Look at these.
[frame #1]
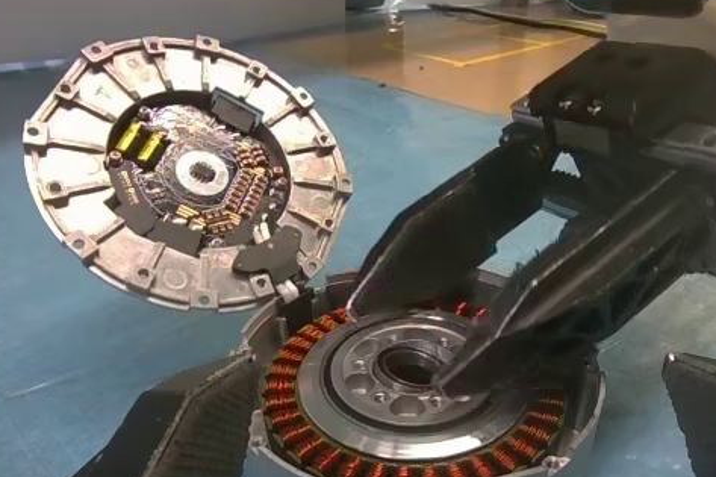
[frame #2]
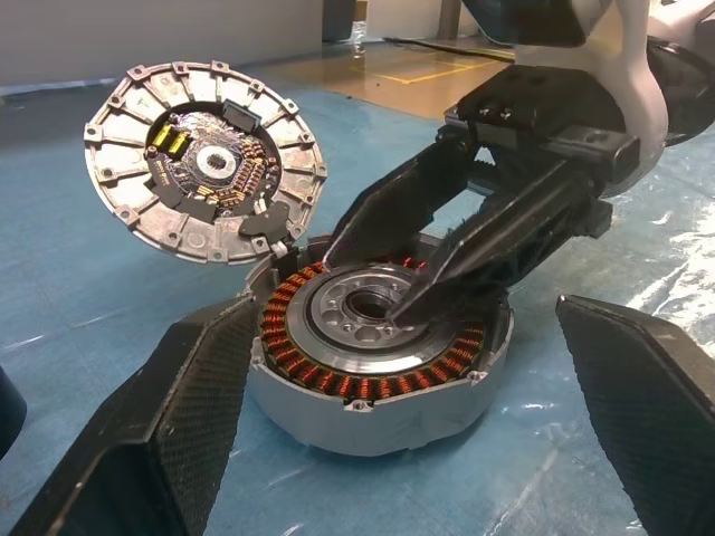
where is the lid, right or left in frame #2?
Left.
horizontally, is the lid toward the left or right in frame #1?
Left.
